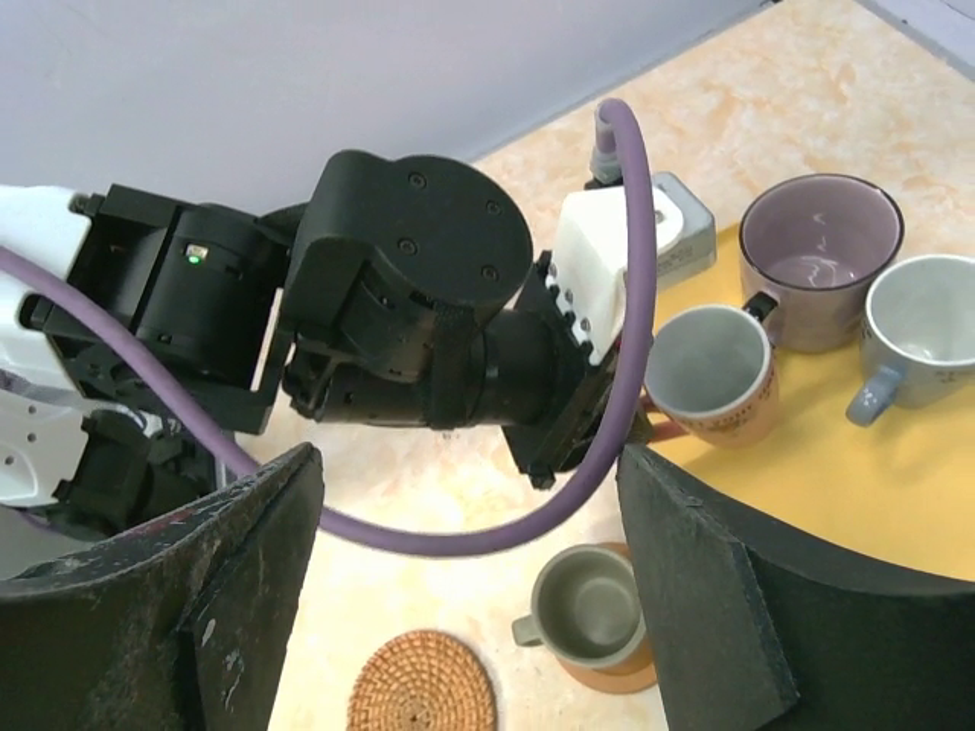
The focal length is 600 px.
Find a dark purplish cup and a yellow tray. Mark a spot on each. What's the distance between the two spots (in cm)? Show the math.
Dark purplish cup: at (820, 235), depth ≈ 40.4 cm
Yellow tray: at (885, 491), depth ≈ 36.0 cm
Offset in the image plane ≈ 16.7 cm
Depth offset = 40.4 - 36.0 = 4.4 cm
Straight-line distance = √(offset in the image plane² + depth offset²) = √(16.7² + 4.4²) = 17.3 cm
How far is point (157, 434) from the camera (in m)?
0.578
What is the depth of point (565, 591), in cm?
36.9
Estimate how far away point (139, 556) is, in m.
0.077
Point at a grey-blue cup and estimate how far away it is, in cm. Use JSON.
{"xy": [919, 323], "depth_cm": 35.1}
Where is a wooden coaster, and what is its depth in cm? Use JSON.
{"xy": [424, 681], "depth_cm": 40.1}
